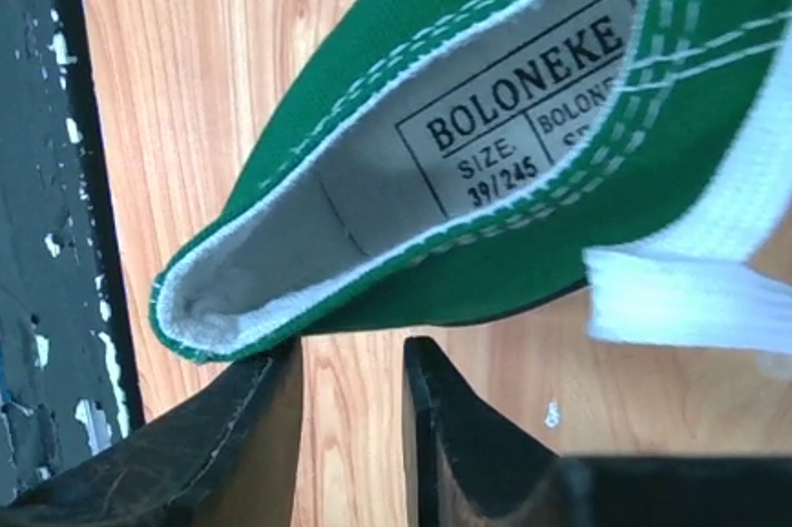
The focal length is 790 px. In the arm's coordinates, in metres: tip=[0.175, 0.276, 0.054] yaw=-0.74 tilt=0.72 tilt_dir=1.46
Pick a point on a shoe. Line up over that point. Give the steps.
Shoe: pixel (692, 6)
Spot straight below the gripper: (441, 277)
Gap right in the picture ~ 0.058 m
Gap up in the picture ~ 0.062 m
Picture right, in the arm's axes = (cos(yaw), sin(yaw)) = (cos(-0.74), sin(-0.74)) = (0.738, -0.674)
Picture up, in the arm's axes = (-sin(yaw), cos(yaw)) = (0.674, 0.738)
Move = gap right * picture right + gap up * picture up = 0.058 * (0.738, -0.674) + 0.062 * (0.674, 0.738) = (0.085, 0.007) m
Target = tip + move = (0.175, 0.276) + (0.085, 0.007) = (0.260, 0.283) m
Length of the move = sqrt(0.085**2 + 0.007**2) = 0.085 m
Lined up before moving (within 0.02 m)? 0.085 >= 0.02, so no
